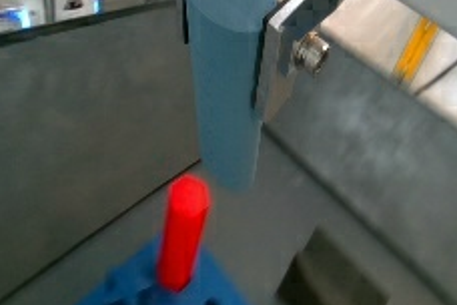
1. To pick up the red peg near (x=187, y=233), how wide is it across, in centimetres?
3.9 centimetres
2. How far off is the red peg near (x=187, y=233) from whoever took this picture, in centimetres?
31.2 centimetres
